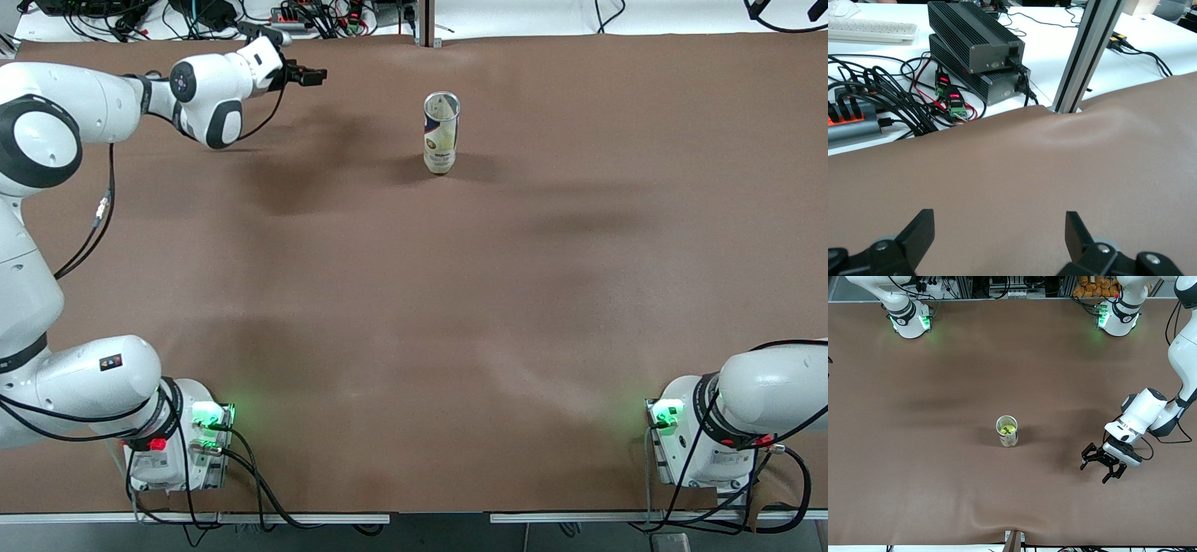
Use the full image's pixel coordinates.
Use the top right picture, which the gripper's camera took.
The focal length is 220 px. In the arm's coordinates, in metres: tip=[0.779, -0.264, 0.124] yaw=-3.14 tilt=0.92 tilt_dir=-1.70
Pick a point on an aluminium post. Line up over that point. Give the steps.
Aluminium post: at (1081, 58)
Going straight down, the gripper lands at: (988, 275)
Gap right in the picture ≈ 0.126 m
Gap up in the picture ≈ 0.296 m
Picture right, in the arm's axes = (cos(yaw), sin(yaw)) = (cos(-3.14), sin(-3.14)) = (-1.000, -0.002)
Picture up, in the arm's axes = (-sin(yaw), cos(yaw)) = (0.002, -1.000)
Move = gap right * picture right + gap up * picture up = 0.126 * (-1.000, -0.002) + 0.296 * (0.002, -1.000) = (-0.125, -0.296) m
Target = tip + move = (0.779, -0.264) + (-0.125, -0.296) = (0.654, -0.560) m
Length of the move = sqrt((-0.125)^2 + (-0.296)^2) = 0.321 m
Lined up before moving (within 0.02 m)? 0.321 >= 0.02, so no
